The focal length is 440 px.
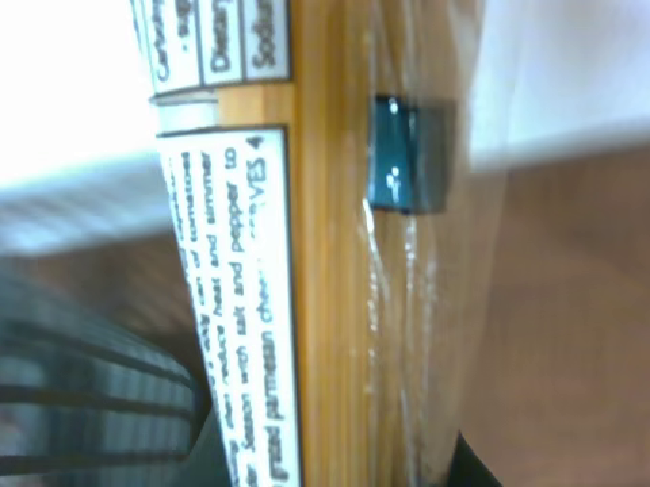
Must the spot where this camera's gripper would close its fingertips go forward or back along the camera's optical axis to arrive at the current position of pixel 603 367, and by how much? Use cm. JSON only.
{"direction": "forward", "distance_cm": 27.2}

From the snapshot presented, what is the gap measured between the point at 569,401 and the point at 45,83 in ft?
1.698

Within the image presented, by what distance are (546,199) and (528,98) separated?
0.371ft

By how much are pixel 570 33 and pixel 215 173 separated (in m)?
0.365

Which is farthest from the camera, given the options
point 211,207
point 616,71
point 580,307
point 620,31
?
point 580,307

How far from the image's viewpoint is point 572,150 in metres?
0.452

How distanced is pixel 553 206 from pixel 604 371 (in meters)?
0.164

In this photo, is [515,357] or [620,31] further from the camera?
[515,357]

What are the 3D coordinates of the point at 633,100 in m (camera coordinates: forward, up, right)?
(0.387, 0.130, 0.280)

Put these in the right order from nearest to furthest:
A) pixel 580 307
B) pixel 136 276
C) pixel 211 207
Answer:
pixel 211 207, pixel 580 307, pixel 136 276

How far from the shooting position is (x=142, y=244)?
1.858ft

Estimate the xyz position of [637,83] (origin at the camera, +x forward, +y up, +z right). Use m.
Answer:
(0.369, 0.139, 0.271)

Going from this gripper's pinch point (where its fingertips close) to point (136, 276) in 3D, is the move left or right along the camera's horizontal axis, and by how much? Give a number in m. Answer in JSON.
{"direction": "left", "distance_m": 0.232}

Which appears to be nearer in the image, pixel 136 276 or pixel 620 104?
pixel 620 104

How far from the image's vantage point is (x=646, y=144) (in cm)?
43.3

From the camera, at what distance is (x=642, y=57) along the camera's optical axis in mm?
344

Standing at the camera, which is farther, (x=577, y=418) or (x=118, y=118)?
(x=118, y=118)

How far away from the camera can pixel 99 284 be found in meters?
0.529

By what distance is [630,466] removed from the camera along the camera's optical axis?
0.334 meters

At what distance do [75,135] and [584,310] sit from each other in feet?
1.649

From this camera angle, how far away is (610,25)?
0.323 meters

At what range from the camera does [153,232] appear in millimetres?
572

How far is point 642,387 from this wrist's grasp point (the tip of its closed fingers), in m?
0.375

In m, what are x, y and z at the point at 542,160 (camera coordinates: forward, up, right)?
(0.461, 0.089, 0.233)

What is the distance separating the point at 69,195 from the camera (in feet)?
1.656

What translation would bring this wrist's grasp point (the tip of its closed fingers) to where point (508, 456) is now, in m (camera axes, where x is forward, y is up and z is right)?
(0.268, -0.145, 0.152)

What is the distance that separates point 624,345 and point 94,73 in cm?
50.3
